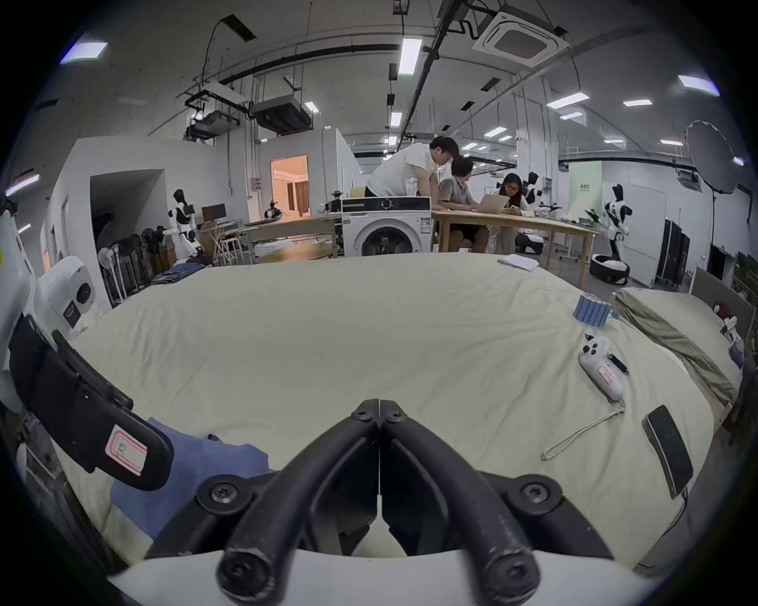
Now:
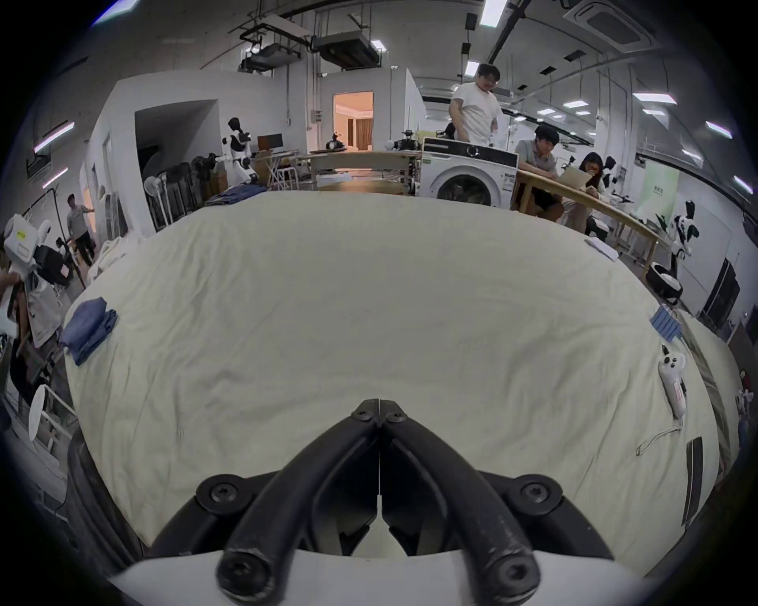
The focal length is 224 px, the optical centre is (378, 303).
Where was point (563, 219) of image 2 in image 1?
[491, 244]
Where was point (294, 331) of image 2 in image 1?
[207, 388]
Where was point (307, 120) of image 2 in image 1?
[248, 188]
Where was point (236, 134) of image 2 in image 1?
[181, 206]
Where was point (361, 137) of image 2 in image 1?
[301, 199]
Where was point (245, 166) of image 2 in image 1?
[191, 239]
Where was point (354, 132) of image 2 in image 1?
[294, 195]
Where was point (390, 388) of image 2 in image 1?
[263, 423]
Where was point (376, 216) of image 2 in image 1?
[288, 285]
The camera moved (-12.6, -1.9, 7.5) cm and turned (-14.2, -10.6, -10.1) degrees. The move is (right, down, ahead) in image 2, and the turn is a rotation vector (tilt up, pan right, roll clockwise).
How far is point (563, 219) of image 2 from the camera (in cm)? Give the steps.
Match in image 1: (491, 244)
Lens distortion: too large to triangulate
Depth by eye ≈ 163.5 cm
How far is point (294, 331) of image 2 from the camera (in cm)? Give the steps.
Match in image 1: (207, 388)
Lens distortion: too large to triangulate
Depth by eye ≈ 25.9 cm
